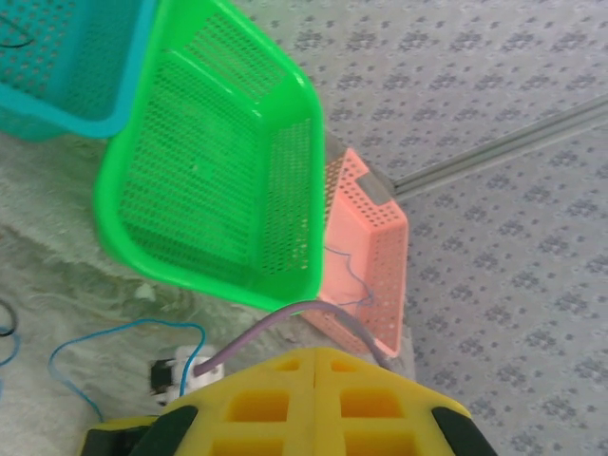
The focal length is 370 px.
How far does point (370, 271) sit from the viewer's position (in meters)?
0.71

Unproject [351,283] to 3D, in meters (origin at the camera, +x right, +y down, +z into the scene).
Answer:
(0.077, 0.098, 0.666)

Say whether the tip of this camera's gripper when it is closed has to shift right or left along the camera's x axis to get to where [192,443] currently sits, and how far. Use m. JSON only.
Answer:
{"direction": "left", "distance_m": 0.018}

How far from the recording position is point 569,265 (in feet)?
2.29

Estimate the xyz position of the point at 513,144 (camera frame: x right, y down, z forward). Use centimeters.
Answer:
(45.7, -18.7, 82.5)

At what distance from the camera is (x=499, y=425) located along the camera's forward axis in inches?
27.08

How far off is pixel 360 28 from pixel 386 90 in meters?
0.14

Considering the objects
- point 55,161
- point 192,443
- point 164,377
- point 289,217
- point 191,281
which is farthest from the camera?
point 289,217

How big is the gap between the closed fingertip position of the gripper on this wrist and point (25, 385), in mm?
310

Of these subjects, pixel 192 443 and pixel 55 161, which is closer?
pixel 192 443

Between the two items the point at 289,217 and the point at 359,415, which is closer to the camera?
the point at 359,415

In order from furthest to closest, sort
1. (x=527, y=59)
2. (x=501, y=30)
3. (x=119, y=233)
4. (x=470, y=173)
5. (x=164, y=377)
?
(x=470, y=173) > (x=527, y=59) > (x=501, y=30) > (x=119, y=233) > (x=164, y=377)

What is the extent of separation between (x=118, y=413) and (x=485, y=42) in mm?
724

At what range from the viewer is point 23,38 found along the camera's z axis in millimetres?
361

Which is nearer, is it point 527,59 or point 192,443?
point 192,443

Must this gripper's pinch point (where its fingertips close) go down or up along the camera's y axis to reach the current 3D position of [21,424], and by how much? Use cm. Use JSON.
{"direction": "down", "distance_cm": 11.4}

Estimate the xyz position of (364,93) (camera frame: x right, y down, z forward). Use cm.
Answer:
(10.7, -26.0, 71.6)

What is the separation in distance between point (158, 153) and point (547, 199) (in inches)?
29.28

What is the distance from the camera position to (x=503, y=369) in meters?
0.71

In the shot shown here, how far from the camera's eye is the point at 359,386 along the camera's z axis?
0.07 metres

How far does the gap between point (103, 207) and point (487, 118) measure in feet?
2.50

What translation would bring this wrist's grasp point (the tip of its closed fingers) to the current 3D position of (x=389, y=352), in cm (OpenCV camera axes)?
(11.7, 14.8, 45.4)

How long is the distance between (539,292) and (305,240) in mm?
525

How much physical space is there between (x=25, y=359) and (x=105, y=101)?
220 mm

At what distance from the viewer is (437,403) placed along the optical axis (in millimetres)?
64

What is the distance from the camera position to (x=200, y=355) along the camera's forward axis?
279 mm

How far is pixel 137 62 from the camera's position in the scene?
32.9 centimetres
